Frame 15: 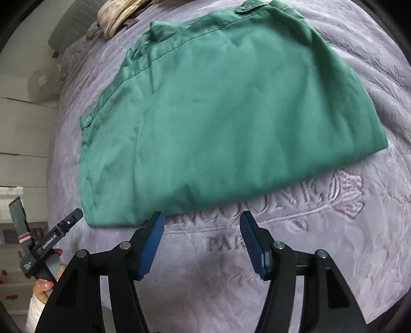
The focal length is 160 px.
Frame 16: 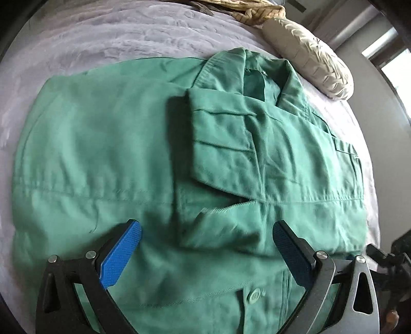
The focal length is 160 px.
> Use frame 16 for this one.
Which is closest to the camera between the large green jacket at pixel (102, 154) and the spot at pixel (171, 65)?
the large green jacket at pixel (102, 154)
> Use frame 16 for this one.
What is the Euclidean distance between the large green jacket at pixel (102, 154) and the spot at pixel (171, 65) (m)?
roughly 0.113 metres
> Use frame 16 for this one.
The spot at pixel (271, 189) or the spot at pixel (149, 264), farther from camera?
the spot at pixel (271, 189)
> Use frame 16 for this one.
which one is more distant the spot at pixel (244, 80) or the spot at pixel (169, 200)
the spot at pixel (244, 80)
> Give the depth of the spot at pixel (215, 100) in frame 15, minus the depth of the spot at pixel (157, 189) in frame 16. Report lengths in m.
0.047 metres
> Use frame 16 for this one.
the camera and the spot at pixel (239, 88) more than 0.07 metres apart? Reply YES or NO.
YES
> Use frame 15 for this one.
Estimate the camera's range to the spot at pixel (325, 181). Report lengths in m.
roughly 0.113 metres
